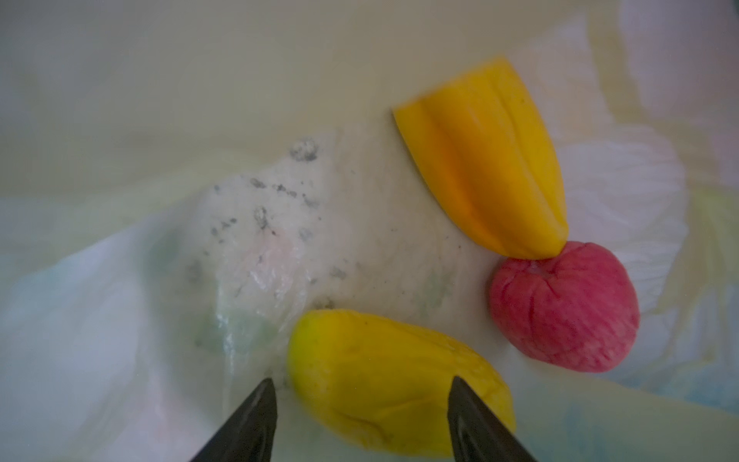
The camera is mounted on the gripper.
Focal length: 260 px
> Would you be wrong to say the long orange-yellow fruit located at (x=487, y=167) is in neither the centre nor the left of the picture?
No
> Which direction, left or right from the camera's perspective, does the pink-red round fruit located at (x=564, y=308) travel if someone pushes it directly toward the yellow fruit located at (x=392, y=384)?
Left
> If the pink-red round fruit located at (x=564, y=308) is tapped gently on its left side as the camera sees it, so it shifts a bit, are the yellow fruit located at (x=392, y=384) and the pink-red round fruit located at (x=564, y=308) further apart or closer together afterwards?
Further apart
